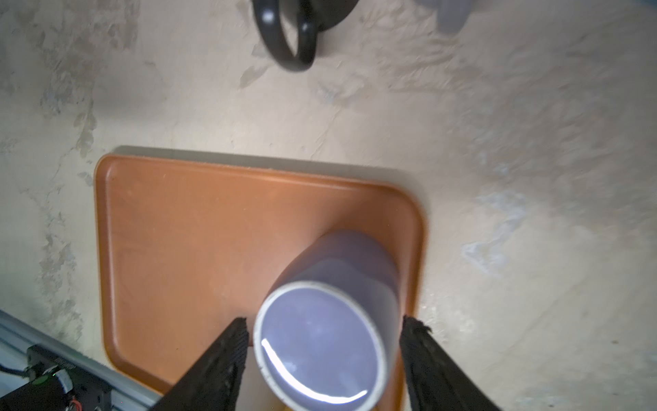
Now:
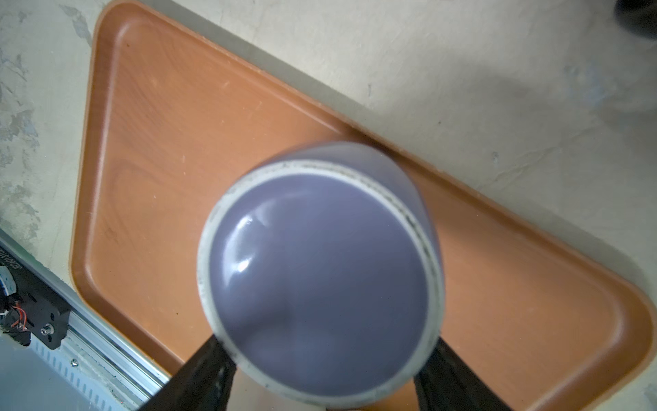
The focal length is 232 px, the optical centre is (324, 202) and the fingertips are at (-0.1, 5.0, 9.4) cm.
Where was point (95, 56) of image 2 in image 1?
[96, 192]
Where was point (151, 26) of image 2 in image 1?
[122, 163]
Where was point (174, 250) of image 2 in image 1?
[163, 298]
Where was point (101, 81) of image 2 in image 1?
[102, 205]
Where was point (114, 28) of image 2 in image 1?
[104, 173]
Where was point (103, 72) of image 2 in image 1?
[102, 199]
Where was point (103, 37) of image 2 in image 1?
[99, 180]
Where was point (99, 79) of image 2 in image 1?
[100, 204]
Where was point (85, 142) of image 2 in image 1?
[99, 246]
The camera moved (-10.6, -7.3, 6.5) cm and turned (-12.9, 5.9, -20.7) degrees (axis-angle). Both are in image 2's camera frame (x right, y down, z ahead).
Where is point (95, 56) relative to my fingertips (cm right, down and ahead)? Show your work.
Same point in image 1: (96, 192)
Lens distortion: small
With the camera's turn undone = (96, 192) rotated by (12.9, -5.9, 20.7) degrees = (54, 31)
Disparity in x = 54 - 95 = -41 px
Pixels from centre = 54 - 324 = -270 px
Depth = (focal length * move right - pixels from centre * move ahead) / disparity = (232 * (-10.6) - (-270) * 6.5) / (-41) = (-2459.2 - (-1755)) / (-41) = -704.2 / (-41) = 17.2 cm
Right of the camera: about -17.1 cm
Down from the camera: about -10.3 cm
Offset = (right, down, depth) - fingertips = (-17.1, -10.3, 17.2) - (-0.1, 5.0, 9.4) = (-17.0, -15.3, 7.8) cm
Is that point where the fingertips would close? no
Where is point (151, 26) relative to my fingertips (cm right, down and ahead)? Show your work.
Same point in image 1: (122, 163)
Lens distortion: small
With the camera's turn undone = (122, 163) rotated by (12.9, -5.9, 20.7) degrees = (94, 7)
Disparity in x = 94 - 151 = -57 px
Pixels from centre = 94 - 324 = -230 px
Depth = (focal length * move right - pixels from centre * move ahead) / disparity = (232 * (-10.6) - (-230) * 6.5) / (-57) = (-2459.2 - (-1495)) / (-57) = -964.2 / (-57) = 16.9 cm
Right of the camera: about -12.7 cm
Down from the camera: about -12.1 cm
Offset = (right, down, depth) - fingertips = (-12.7, -12.1, 16.9) - (-0.1, 5.0, 9.4) = (-12.6, -17.1, 7.5) cm
Is that point where the fingertips would close? no
